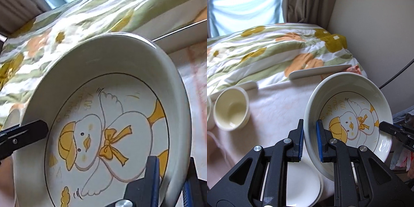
Weighing the point at (127, 49) against the point at (72, 127) for camera distance, the nearer is the point at (127, 49).
From the lens, the point at (147, 206) is about 78 millimeters away.
Measured from the camera, the point at (25, 26) is 1557 millimeters away.
Between the point at (69, 110) and the point at (144, 182), the one that comes first in depth is the point at (144, 182).
Relative to the camera, the point at (86, 60) sits at a depth of 198 millimeters.
